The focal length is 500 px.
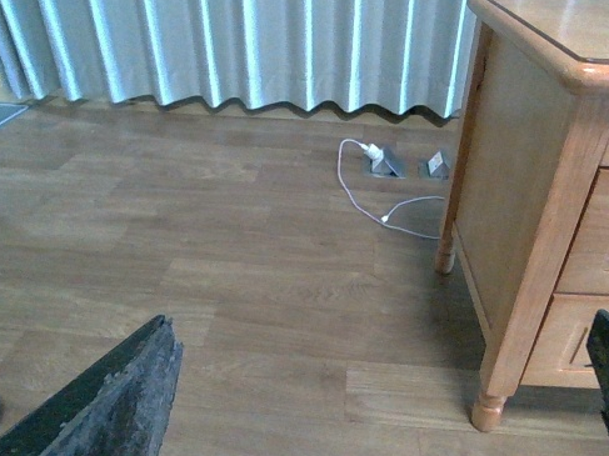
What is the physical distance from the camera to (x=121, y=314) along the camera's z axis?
91.1cm

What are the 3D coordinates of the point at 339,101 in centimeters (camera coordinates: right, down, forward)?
(12.1, -43.1, 170.8)

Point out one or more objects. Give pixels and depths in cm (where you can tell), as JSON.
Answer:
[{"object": "white cable", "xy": [357, 206]}, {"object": "nightstand", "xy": [529, 179], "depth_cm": 51.2}]

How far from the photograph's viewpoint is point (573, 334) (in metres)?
0.551

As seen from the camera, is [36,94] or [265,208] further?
[36,94]

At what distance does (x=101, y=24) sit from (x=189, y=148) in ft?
1.657

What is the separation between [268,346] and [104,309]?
0.317 metres

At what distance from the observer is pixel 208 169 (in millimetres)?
1398

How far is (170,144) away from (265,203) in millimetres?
473

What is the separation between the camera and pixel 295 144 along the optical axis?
1.546 metres

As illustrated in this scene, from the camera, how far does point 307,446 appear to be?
678 mm

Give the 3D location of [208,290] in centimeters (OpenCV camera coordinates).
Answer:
(-18.3, 12.0, 96.5)

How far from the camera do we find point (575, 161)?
1.421 ft

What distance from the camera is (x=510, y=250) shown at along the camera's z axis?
568 mm

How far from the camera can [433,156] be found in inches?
57.81

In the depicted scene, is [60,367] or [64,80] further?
[64,80]

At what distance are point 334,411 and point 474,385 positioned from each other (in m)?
0.224

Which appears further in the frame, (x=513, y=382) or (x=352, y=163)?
(x=352, y=163)
